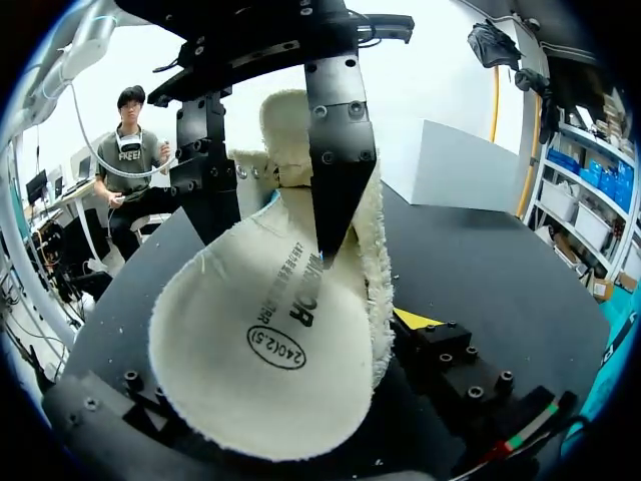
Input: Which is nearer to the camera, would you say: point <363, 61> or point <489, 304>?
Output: point <489, 304>
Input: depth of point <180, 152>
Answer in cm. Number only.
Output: 8.3
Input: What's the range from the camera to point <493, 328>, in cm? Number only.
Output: 11.7
